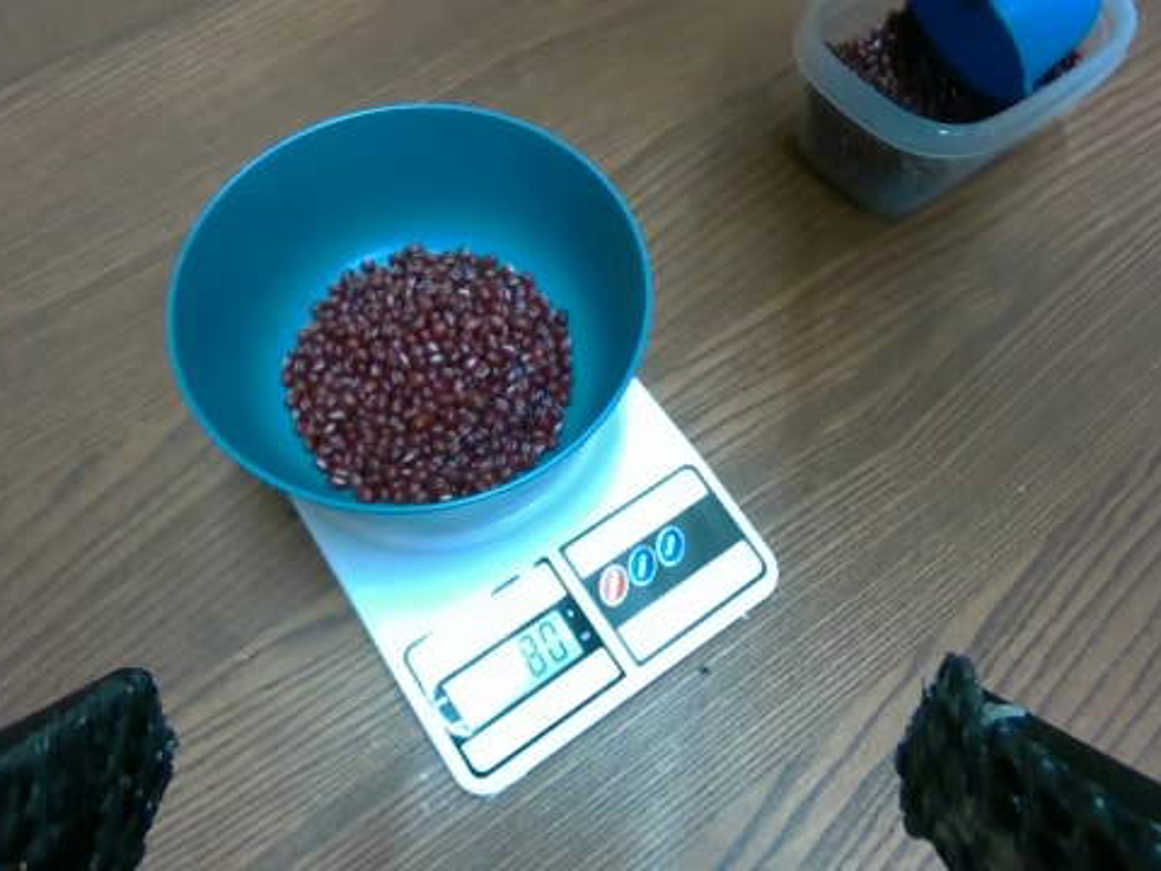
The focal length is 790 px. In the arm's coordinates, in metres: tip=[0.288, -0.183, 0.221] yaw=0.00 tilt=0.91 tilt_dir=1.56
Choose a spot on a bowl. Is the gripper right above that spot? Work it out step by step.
Bowl: pixel (443, 177)
Where the gripper would land: (540, 788)
Offset right in the picture ≈ -0.044 m
Offset up in the picture ≈ 0.229 m
Picture right, in the arm's axes = (cos(yaw), sin(yaw)) = (cos(0.00), sin(0.00)) = (1.000, 0.000)
Picture up, in the arm's axes = (-sin(yaw), cos(yaw)) = (0.000, 1.000)
Move = offset right × picture right + offset up × picture up = -0.044 × (1.000, 0.000) + 0.229 × (0.000, 1.000) = (-0.044, 0.229) m
New position = tip + move = (0.288, -0.183) + (-0.044, 0.229) = (0.244, 0.046) m
Distance to move = √((-0.044)² + 0.229²) = 0.233 m
Lined up (within 0.02 m)? 0.233 ≥ 0.02, so no
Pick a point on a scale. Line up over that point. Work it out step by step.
Scale: pixel (535, 596)
Where the gripper would land: (540, 788)
Offset right in the picture ≈ -0.003 m
Offset up in the picture ≈ 0.068 m
Picture right, in the arm's axes = (cos(yaw), sin(yaw)) = (cos(0.00), sin(0.00)) = (1.000, 0.000)
Picture up, in the arm's axes = (-sin(yaw), cos(yaw)) = (0.000, 1.000)
Move = offset right × picture right + offset up × picture up = -0.003 × (1.000, 0.000) + 0.068 × (0.000, 1.000) = (-0.003, 0.068) m
New position = tip + move = (0.288, -0.183) + (-0.003, 0.068) = (0.285, -0.115) m
Distance to move = √((-0.003)² + 0.068²) = 0.068 m
Lined up already (within 0.02 m)? 0.068 ≥ 0.02, so no
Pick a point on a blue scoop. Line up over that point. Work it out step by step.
Blue scoop: pixel (1002, 39)
Where the gripper would land: (540, 788)
Offset right in the picture ≈ 0.206 m
Offset up in the picture ≈ 0.308 m
Picture right, in the arm's axes = (cos(yaw), sin(yaw)) = (cos(0.00), sin(0.00)) = (1.000, 0.000)
Picture up, in the arm's axes = (-sin(yaw), cos(yaw)) = (0.000, 1.000)
Move = offset right × picture right + offset up × picture up = 0.206 × (1.000, 0.000) + 0.308 × (0.000, 1.000) = (0.206, 0.308) m
New position = tip + move = (0.288, -0.183) + (0.206, 0.308) = (0.494, 0.125) m
Distance to move = √(0.206² + 0.308²) = 0.371 m
Lined up already (within 0.02 m)? 0.371 ≥ 0.02, so no
